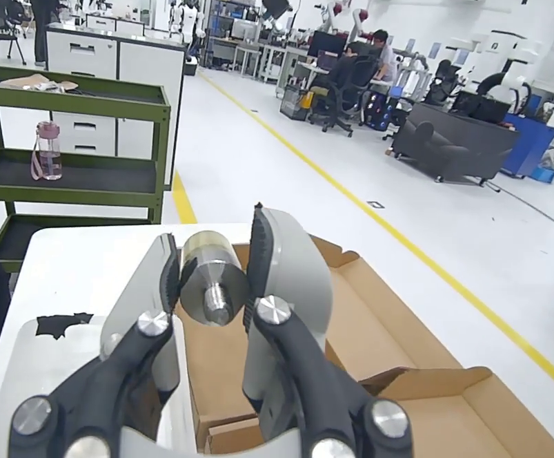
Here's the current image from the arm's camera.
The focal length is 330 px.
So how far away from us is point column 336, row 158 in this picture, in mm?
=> 3516 millimeters.
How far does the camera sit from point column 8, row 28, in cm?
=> About 366.1 centimeters.
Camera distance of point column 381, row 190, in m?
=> Maybe 3.055 meters.
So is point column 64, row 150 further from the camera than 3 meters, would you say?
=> no
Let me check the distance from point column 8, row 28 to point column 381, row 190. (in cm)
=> About 490.3 centimeters apart.
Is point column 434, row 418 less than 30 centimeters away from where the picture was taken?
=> no
